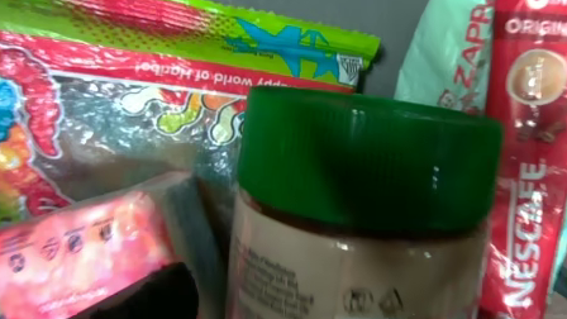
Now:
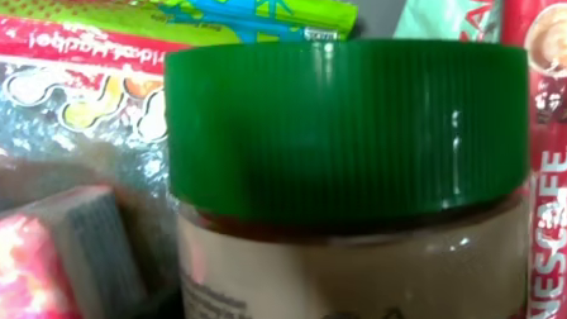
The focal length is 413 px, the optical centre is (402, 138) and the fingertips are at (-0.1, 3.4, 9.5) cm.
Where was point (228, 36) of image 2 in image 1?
[278, 62]
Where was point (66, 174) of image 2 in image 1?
[153, 167]
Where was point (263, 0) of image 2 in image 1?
[306, 34]
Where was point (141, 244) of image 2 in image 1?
[214, 218]
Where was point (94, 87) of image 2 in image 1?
[180, 102]
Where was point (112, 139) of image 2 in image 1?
[191, 142]
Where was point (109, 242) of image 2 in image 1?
[193, 214]
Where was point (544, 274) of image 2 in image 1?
[522, 260]
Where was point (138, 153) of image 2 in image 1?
[210, 153]
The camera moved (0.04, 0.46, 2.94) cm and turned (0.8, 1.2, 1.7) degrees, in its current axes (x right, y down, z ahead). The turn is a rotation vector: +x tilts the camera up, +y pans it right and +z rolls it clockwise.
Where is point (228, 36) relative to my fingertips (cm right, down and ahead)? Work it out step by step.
Same point in image 1: (278, 62)
Lens distortion: small
Corrected for the turn = (278, 62) rotated by (-0.8, -1.2, -1.7) degrees = (267, 71)
Shift in x = 267 - 228 = 39 px
Pixels from centre = 267 - 402 = -135 px
Depth = (focal length * move right - pixels from centre * move ahead) / shift = (413 * 0.04 - (-135) * 2.94) / 39 = (16.52 - (-396.9)) / 39 = 413.42 / 39 = 10.6 cm
Right of the camera = (x - centre x) * depth / focal length = (228 - 402) * 10.6 / 413 = -4.5 cm
Down from the camera = (y - centre y) * depth / focal length = (36 - 138) * 10.6 / 413 = -2.6 cm
From the fingertips = (right, down, depth) - fingertips = (-4.5, -2.6, 10.6) - (-0.1, 3.4, 9.5) = (-4.4, -6.0, 1.1) cm
Between the fingers? no
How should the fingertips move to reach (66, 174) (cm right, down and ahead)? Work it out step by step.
Same point in image 1: (153, 167)
Lens distortion: small
Corrected for the turn = (153, 167) rotated by (-0.8, -1.2, -1.7) degrees = (142, 181)
Shift in x = 142 - 66 = 76 px
Pixels from centre = 142 - 402 = -260 px
Depth = (focal length * move right - pixels from centre * move ahead) / shift = (413 * 0.04 - (-260) * 2.94) / 76 = (16.52 - (-764.4)) / 76 = 780.92 / 76 = 10.3 cm
Right of the camera = (x - centre x) * depth / focal length = (66 - 402) * 10.3 / 413 = -8.4 cm
Down from the camera = (y - centre y) * depth / focal length = (174 - 138) * 10.3 / 413 = 0.9 cm
From the fingertips = (right, down, depth) - fingertips = (-8.4, 0.9, 10.3) - (-0.1, 3.4, 9.5) = (-8.3, -2.5, 0.8) cm
Between the fingers? no
